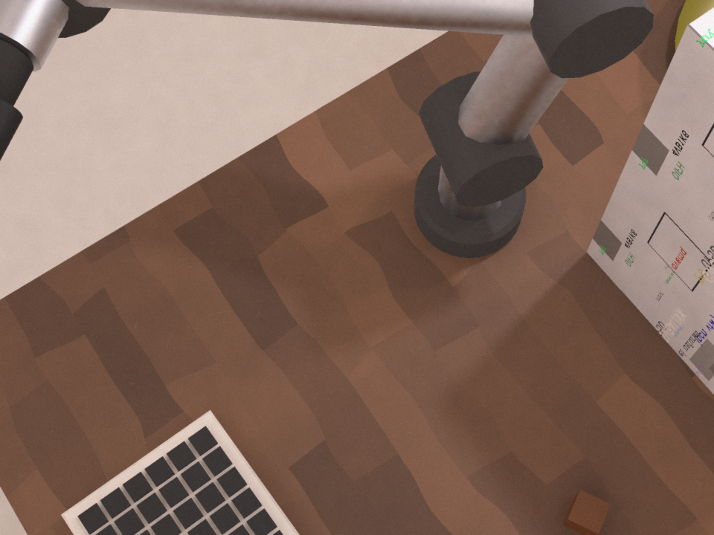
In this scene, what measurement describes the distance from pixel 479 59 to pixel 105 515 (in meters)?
0.487

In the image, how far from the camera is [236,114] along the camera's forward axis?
71.58 inches

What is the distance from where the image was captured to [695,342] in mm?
824

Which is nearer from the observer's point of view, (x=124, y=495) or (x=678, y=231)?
(x=678, y=231)

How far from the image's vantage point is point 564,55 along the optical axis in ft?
2.158

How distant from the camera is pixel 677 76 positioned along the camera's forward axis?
64.5 centimetres

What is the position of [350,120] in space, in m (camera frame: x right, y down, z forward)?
(-0.005, -0.125, 0.946)

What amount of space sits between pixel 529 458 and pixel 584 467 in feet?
0.135

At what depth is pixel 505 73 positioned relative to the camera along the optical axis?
2.342 feet

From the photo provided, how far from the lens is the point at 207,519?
80.4cm

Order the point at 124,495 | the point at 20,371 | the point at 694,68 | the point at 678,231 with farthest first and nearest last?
1. the point at 20,371
2. the point at 124,495
3. the point at 678,231
4. the point at 694,68

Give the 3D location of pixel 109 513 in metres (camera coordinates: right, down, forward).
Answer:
(-0.178, 0.177, 0.804)

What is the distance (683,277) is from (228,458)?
0.351 metres

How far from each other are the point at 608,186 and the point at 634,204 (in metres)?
0.141

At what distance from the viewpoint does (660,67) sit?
0.962 metres

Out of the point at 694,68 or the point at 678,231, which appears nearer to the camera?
the point at 694,68

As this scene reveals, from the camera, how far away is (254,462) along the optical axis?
2.736ft

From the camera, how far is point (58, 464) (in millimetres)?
835

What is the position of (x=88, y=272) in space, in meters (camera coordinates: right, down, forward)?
(-0.215, 0.004, 0.895)

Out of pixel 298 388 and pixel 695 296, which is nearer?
pixel 695 296

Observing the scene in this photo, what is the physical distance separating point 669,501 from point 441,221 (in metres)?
0.269

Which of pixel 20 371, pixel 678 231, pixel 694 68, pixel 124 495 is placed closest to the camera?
pixel 694 68

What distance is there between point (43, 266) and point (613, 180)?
1.060m
